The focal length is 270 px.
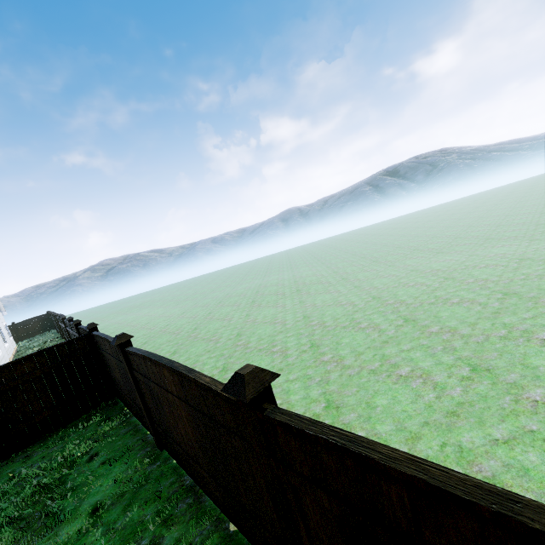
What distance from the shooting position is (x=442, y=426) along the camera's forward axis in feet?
12.2

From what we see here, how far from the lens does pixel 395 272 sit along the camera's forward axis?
1254cm

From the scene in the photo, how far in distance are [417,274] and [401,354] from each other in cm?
646

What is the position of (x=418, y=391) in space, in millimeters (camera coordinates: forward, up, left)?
(4496, -1960, -2410)

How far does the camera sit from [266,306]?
13.2 meters

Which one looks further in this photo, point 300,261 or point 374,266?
point 300,261

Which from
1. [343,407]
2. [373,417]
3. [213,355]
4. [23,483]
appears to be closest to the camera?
[373,417]

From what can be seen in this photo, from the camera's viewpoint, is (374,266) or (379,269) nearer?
(379,269)

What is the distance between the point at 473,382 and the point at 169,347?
1005cm

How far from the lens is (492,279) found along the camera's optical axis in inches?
322

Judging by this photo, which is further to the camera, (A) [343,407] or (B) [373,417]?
(A) [343,407]

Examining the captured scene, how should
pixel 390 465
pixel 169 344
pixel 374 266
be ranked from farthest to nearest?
pixel 374 266 > pixel 169 344 > pixel 390 465

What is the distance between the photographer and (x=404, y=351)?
18.9 feet

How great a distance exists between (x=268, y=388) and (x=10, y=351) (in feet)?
82.7

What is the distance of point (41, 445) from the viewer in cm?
640

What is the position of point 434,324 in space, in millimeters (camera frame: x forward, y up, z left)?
(6480, -1245, -3858)

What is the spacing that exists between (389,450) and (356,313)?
7.74 m

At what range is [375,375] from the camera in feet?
17.2

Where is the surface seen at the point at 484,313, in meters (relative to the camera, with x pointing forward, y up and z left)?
(6.31, -0.96, -4.90)

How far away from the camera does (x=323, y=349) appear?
22.7 ft

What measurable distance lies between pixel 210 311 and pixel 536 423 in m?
14.1

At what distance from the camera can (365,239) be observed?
1161 inches

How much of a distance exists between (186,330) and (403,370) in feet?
33.5
